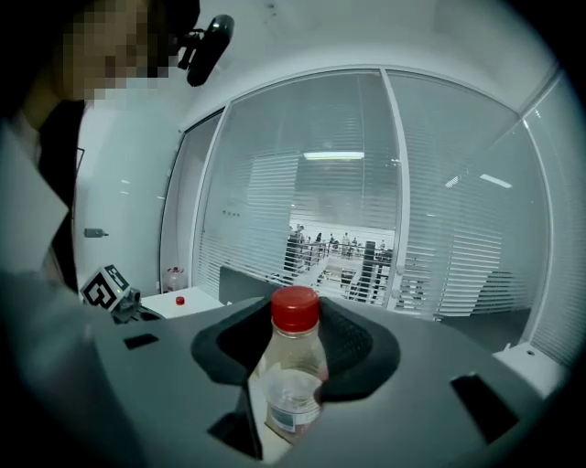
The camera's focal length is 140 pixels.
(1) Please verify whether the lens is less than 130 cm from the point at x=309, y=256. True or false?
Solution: true
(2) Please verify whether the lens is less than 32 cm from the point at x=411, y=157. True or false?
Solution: false
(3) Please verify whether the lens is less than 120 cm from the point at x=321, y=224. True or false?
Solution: true
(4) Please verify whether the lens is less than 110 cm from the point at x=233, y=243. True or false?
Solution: true
